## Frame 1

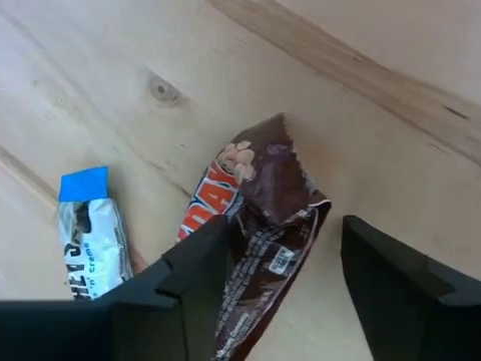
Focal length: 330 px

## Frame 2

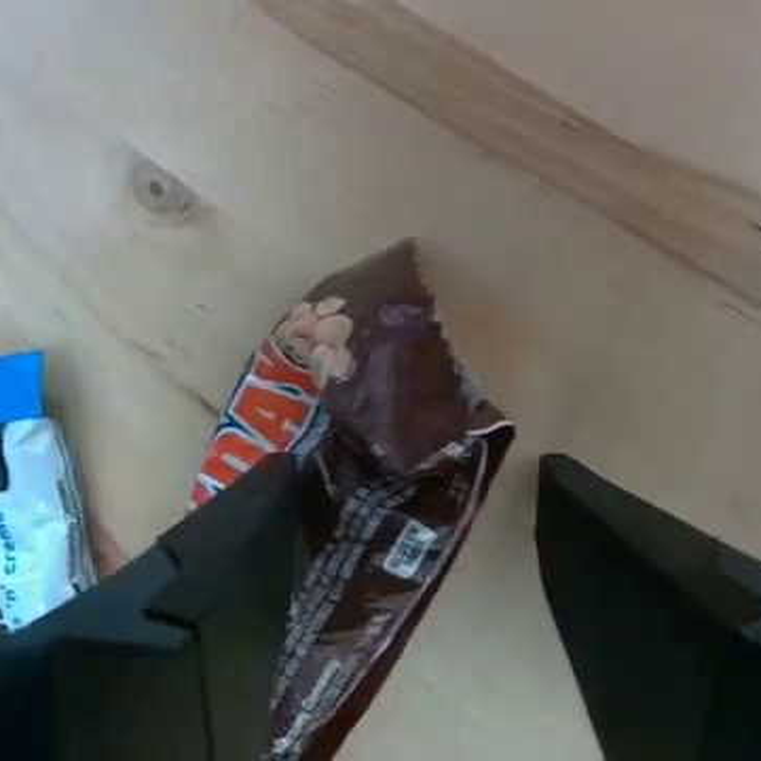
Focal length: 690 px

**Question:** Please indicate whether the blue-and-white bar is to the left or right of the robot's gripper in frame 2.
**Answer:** Left

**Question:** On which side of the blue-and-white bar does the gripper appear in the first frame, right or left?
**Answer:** Right

